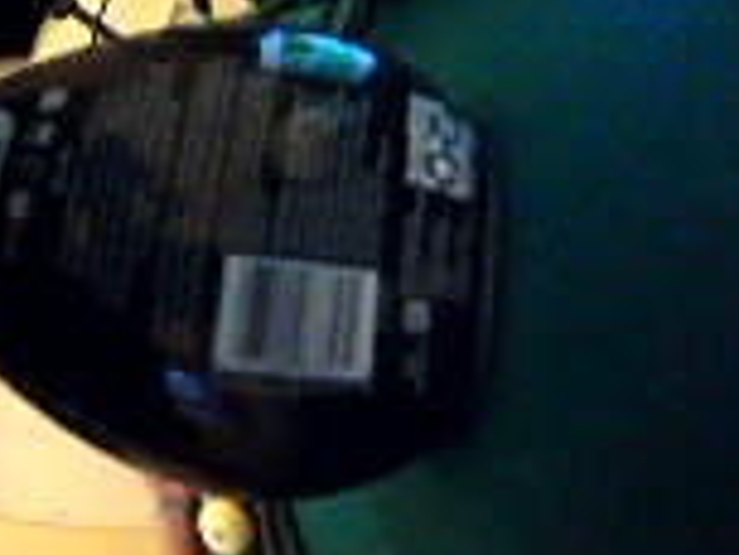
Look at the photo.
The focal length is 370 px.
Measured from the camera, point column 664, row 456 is 2.0 inches away.
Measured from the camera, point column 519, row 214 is 3.5 inches away.
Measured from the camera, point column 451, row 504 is 3.5 inches away.
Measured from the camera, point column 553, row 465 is 2.8 inches away.
